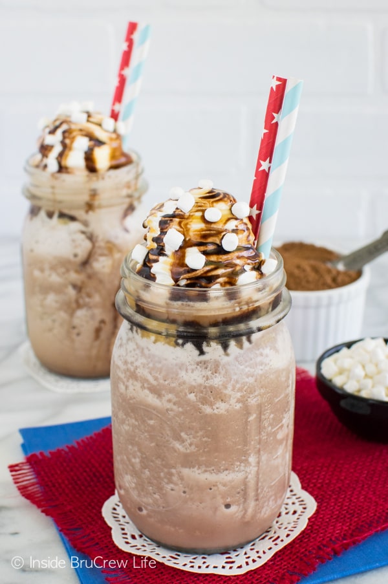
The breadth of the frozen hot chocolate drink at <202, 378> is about 8 centimetres.
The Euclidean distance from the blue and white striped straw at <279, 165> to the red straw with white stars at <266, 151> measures 1 centimetre.
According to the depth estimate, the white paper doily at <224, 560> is 51 centimetres from the camera.
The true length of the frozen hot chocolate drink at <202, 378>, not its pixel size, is 16 centimetres.
